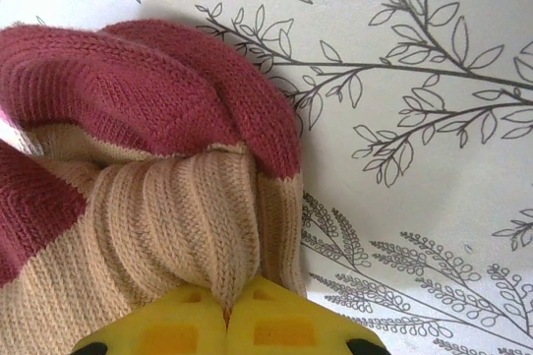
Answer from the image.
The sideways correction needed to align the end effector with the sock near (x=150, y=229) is 16 mm left.
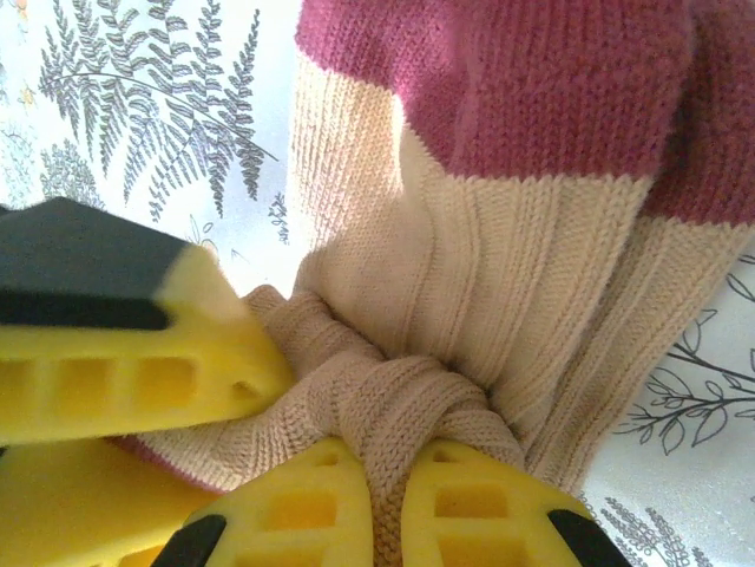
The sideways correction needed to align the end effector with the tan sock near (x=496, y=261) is 17 mm right.
